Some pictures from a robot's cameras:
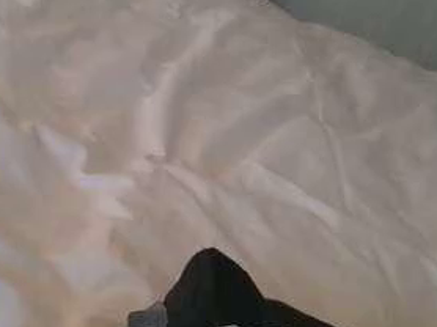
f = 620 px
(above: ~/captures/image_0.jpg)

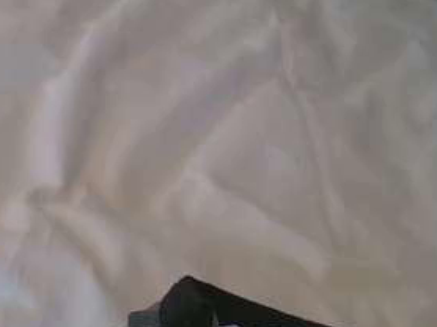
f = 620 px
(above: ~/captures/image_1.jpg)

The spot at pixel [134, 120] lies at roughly 441 mm from the camera.
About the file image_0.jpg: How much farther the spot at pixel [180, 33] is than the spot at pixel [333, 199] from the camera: 352 mm.
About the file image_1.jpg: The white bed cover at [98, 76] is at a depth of 480 mm.
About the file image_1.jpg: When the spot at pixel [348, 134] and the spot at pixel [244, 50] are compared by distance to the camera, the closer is the spot at pixel [348, 134].
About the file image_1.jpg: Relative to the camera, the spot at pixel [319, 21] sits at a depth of 874 mm.
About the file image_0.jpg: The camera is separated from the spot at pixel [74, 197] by 418 mm.
